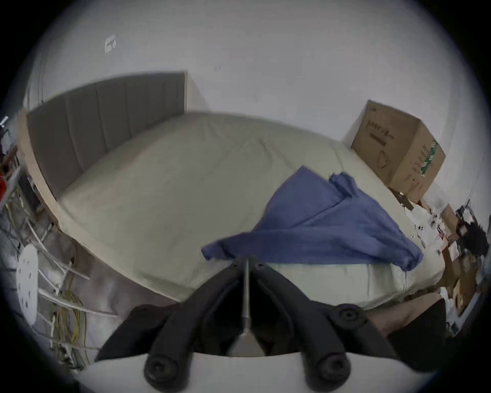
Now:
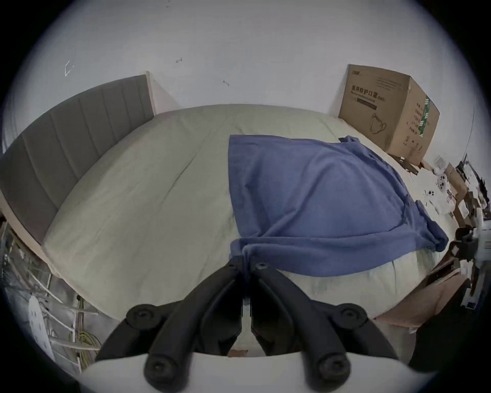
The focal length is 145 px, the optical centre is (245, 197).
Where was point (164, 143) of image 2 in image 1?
[198, 141]
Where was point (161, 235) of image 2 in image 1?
[201, 212]
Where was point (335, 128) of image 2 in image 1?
[344, 159]
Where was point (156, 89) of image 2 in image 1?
[191, 88]
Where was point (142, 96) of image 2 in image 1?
[178, 92]
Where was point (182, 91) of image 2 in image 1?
[215, 97]
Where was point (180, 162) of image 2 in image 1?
[215, 162]
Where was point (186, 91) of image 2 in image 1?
[218, 97]
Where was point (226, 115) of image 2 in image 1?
[252, 129]
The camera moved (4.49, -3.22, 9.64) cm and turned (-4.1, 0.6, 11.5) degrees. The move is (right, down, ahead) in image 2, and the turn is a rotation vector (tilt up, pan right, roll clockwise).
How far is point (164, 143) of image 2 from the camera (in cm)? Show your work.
Match in image 1: (198, 141)
Lens distortion: too large to triangulate
Estimated depth ≈ 46.0 cm
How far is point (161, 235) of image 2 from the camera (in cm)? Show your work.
Match in image 1: (201, 212)
Lens distortion: too large to triangulate
Estimated depth ≈ 20.9 cm
